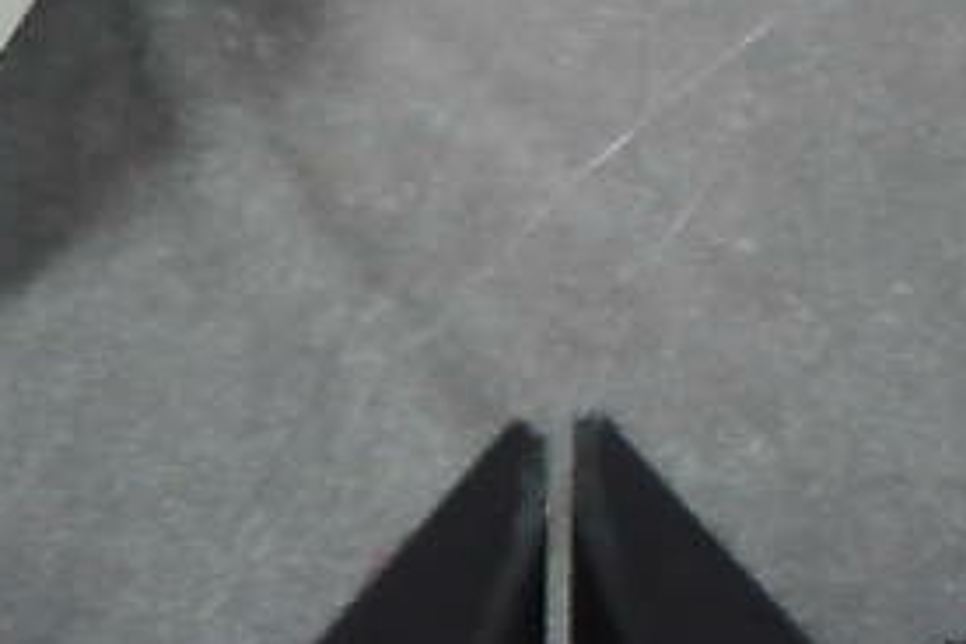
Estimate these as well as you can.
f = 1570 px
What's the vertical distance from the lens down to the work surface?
around 0.208 m
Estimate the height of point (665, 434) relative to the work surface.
around 0.000 m
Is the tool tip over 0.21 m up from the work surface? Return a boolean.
false
